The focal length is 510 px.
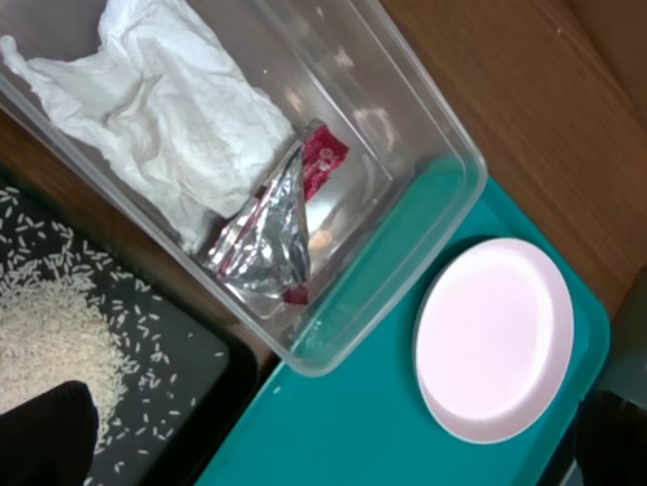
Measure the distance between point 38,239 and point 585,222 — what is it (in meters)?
0.50

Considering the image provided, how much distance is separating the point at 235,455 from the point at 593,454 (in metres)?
0.34

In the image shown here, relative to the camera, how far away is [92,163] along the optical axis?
0.31 meters

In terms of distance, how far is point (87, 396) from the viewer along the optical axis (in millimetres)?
94

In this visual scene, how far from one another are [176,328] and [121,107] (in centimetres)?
15.1

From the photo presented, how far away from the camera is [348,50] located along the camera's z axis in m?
0.37

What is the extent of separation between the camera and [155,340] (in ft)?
1.15

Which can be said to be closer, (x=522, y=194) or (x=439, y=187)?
(x=439, y=187)

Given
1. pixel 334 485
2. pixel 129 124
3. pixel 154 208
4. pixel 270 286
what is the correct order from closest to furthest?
pixel 129 124
pixel 154 208
pixel 270 286
pixel 334 485

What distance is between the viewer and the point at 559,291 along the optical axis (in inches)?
19.19

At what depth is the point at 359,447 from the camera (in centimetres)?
42.2

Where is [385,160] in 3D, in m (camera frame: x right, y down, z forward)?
(0.051, -0.068, 0.414)

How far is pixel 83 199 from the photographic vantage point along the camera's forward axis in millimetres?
329

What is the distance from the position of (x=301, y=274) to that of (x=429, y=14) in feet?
0.84

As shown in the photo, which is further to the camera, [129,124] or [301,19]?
[301,19]

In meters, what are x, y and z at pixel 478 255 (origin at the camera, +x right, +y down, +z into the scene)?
(0.140, 0.011, 0.452)

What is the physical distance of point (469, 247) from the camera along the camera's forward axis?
45.4 centimetres

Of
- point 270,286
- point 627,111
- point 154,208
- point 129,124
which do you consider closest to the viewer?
point 129,124

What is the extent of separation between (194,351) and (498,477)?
1.074 feet

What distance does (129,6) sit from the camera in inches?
12.29

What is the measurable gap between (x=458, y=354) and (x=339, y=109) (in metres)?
0.24

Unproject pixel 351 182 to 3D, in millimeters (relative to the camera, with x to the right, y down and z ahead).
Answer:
(23, -49, 403)

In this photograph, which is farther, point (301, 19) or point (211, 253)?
point (301, 19)
